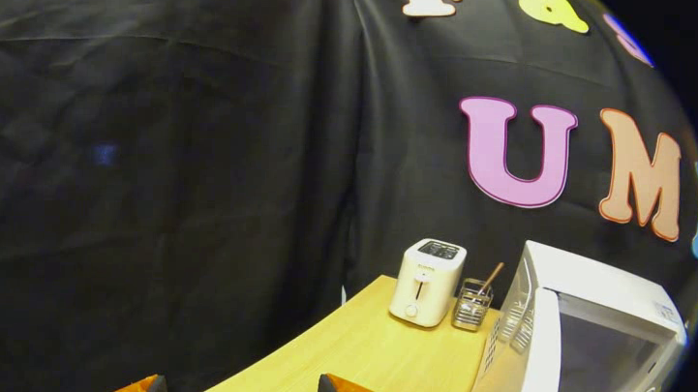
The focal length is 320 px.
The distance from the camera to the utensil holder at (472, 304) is 61.4 cm.
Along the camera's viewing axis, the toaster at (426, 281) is 58.9 cm out.
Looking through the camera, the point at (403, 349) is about 51.0 cm away.
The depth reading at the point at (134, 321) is 36.9 cm.
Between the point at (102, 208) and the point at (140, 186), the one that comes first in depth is the point at (102, 208).
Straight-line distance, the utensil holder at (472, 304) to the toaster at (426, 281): 14.7 cm.
